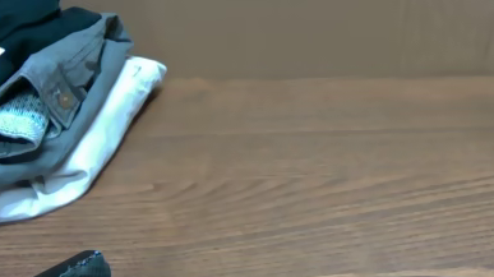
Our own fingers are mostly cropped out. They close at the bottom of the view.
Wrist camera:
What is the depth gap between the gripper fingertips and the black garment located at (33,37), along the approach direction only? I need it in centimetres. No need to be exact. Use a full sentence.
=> The forward distance from the fingertips along the tool axis to the black garment located at (33,37) is 30 cm.
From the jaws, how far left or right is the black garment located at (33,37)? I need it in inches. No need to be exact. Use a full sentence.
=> The lateral offset of the black garment located at (33,37) from the gripper fingertips is 10 in to the left.
